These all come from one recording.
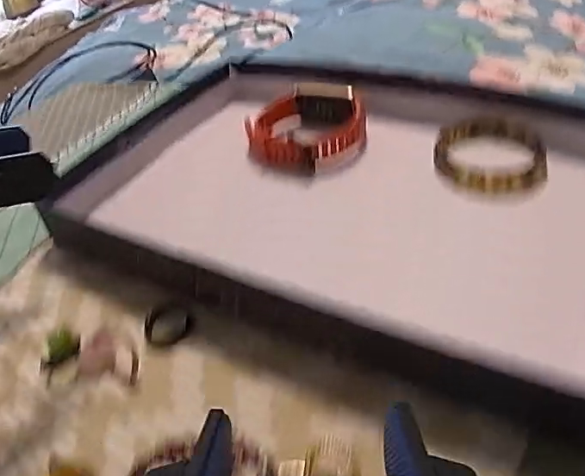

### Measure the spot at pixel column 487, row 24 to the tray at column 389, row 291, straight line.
~505 mm.

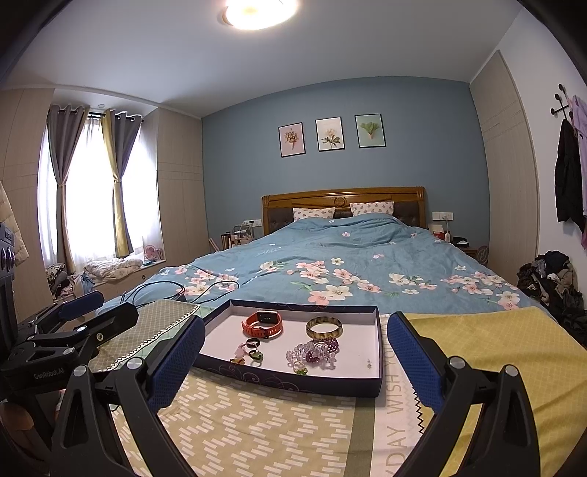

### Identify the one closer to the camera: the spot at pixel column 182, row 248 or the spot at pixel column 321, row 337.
The spot at pixel column 321, row 337.

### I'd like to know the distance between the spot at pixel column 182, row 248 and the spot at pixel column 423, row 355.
~2915 mm.

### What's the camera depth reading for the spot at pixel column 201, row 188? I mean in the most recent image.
~2890 mm.

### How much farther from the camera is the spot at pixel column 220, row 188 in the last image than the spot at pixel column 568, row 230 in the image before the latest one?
2629 mm.

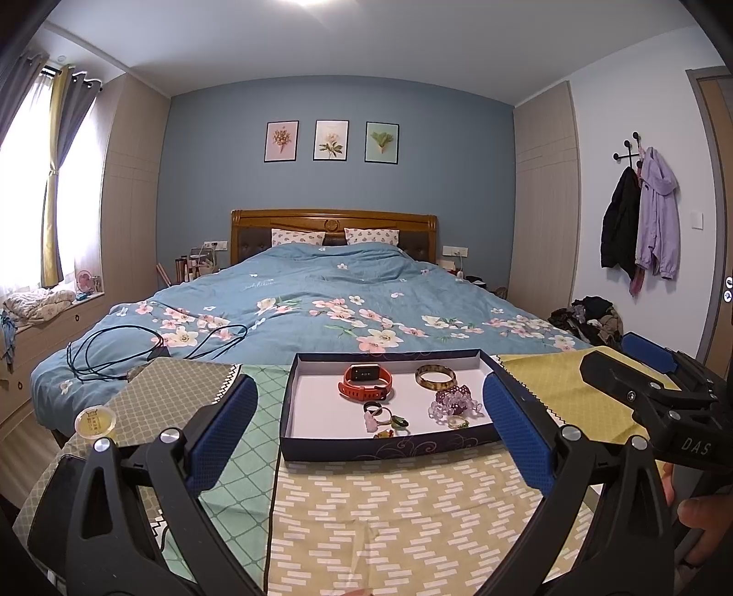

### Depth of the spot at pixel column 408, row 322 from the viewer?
~971 mm.

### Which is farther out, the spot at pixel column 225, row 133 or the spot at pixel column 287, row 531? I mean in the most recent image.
The spot at pixel column 225, row 133.

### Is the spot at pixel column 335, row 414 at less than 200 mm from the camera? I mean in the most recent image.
No.

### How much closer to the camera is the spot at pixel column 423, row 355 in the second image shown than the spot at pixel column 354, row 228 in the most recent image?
2255 mm.

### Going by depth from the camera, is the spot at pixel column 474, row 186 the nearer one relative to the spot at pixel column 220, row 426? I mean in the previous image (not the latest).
No.

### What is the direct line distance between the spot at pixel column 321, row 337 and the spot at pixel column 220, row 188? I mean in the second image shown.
~2906 mm.

